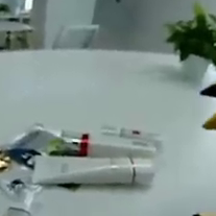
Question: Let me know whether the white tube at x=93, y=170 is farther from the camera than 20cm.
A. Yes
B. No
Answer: A.

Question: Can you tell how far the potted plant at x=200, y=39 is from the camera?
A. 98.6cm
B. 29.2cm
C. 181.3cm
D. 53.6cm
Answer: A.

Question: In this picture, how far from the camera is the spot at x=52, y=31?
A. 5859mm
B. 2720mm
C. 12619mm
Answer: B.

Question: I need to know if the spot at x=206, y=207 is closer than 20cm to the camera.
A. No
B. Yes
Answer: A.

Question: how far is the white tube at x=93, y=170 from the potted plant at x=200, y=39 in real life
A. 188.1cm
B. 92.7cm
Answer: B.

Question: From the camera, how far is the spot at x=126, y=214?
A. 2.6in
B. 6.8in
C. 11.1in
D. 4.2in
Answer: C.

